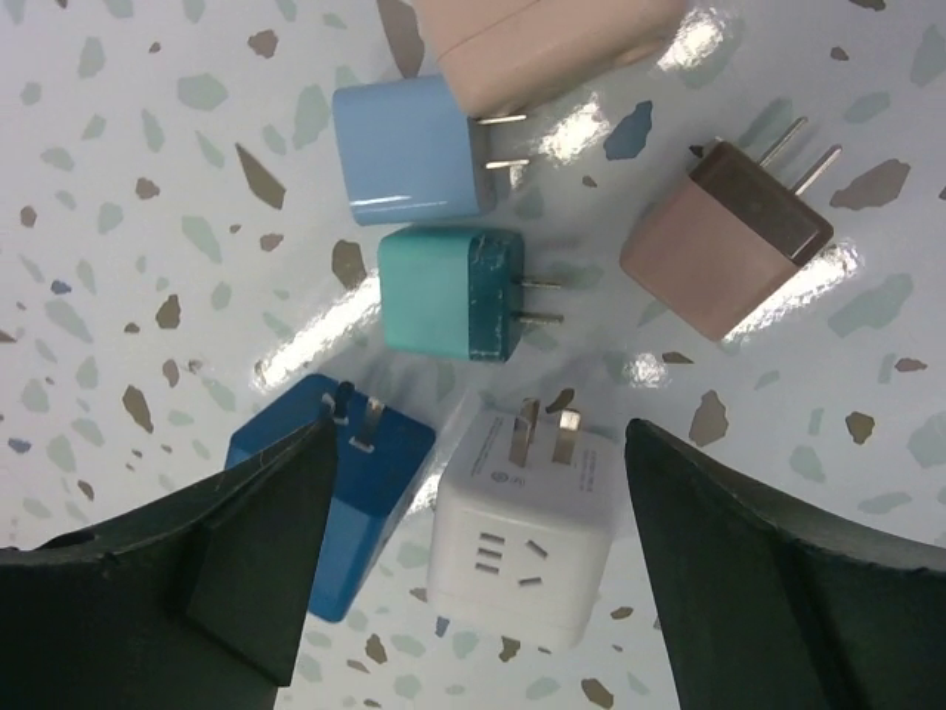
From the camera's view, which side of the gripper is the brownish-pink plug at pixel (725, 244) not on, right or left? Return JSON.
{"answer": "left"}
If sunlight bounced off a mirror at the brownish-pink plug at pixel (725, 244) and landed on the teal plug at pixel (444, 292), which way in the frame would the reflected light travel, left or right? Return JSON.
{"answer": "left"}
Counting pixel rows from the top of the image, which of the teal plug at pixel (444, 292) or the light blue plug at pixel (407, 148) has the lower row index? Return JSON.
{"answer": "the light blue plug"}
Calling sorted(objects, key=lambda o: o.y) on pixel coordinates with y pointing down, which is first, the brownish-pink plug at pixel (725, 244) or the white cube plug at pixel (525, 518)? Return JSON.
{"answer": "the brownish-pink plug"}
